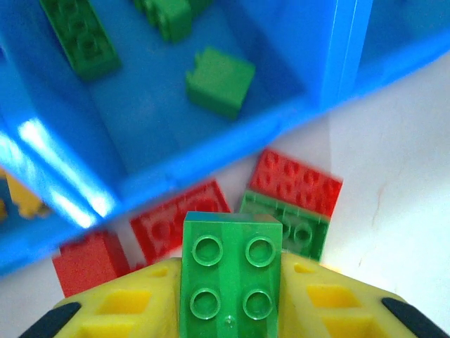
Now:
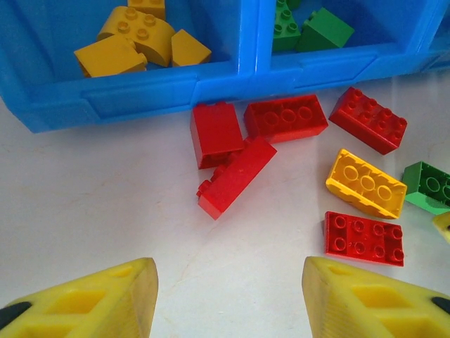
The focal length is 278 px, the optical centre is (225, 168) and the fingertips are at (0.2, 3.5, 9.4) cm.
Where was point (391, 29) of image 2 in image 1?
[298, 72]
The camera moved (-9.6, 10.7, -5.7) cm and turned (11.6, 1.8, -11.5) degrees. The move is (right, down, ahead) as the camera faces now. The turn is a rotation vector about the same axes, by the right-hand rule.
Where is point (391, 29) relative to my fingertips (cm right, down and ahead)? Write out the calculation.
Match in image 1: (298, 72)
Lens distortion: small
With the camera's turn undone = (298, 72) rotated by (-11.6, -1.8, 11.5) degrees = (297, 146)
Disparity in y = 146 - 29 = 117 px
Pixels from centre = 146 - 168 = -22 px
Depth = (focal length · move down - pixels from centre · move ahead) / disparity = (278 · 10.7 - (-22) · (-5.7)) / 117 = (2974.6 - 125.4) / 117 = 2849.2 / 117 = 24.4 cm
Right of the camera ≈ 14.9 cm
Down from the camera ≈ -12.4 cm
From the fingertips = (right, down, depth) - fingertips = (14.9, -12.4, 24.4) - (0.2, 3.5, 9.4) = (14.7, -15.9, 15.0) cm
If I closed now, would that point be between the fingertips? no
